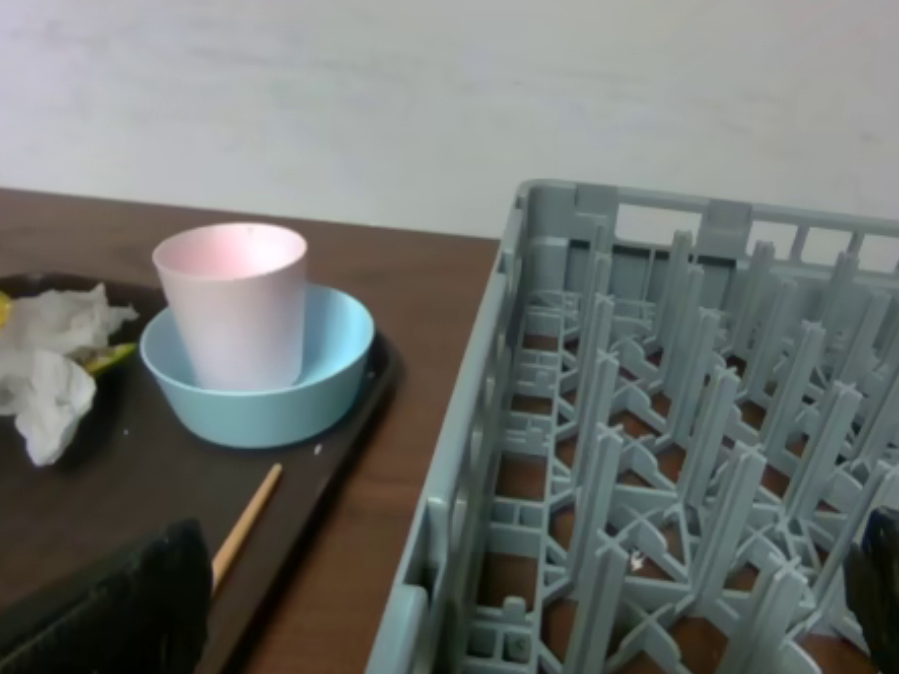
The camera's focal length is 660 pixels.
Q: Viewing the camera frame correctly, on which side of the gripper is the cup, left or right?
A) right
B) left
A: B
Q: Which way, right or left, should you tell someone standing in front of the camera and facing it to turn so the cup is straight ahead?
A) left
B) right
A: B
